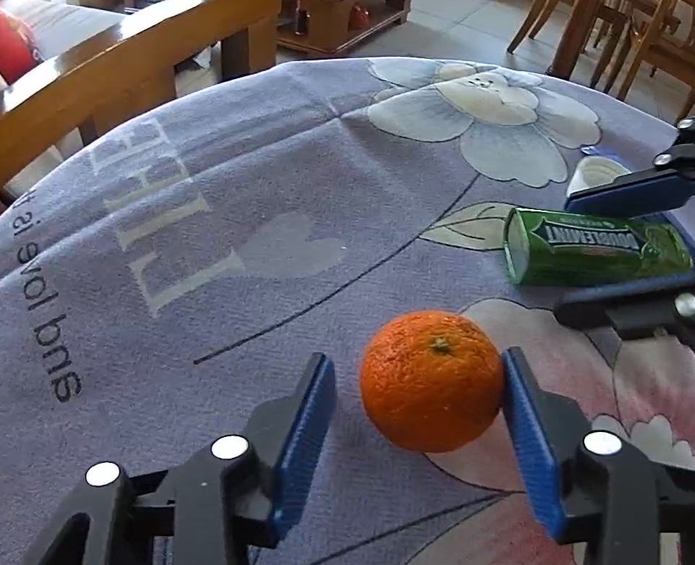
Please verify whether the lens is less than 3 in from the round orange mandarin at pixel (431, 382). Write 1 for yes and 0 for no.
0
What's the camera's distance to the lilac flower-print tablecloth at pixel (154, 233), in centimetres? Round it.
15 cm
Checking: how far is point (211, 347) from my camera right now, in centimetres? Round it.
13 cm
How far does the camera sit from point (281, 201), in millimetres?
169 mm
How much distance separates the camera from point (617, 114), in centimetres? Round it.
23 cm
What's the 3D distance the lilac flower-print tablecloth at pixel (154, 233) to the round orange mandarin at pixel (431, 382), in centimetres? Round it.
11 cm
